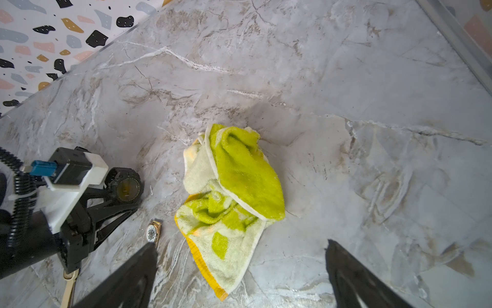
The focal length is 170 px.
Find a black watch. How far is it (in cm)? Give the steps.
Pixel: (127, 186)
Endpoints: (123, 168), (123, 202)
Apparent size = 202 − 168 = 34 px
Physical size ≈ 5.4 cm
Depth = focal length × physical size / apparent size = 170 × 5.4 / 34 = 27.0 cm
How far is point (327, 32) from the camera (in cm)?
27.6
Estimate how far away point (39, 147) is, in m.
0.463
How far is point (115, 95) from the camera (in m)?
0.408
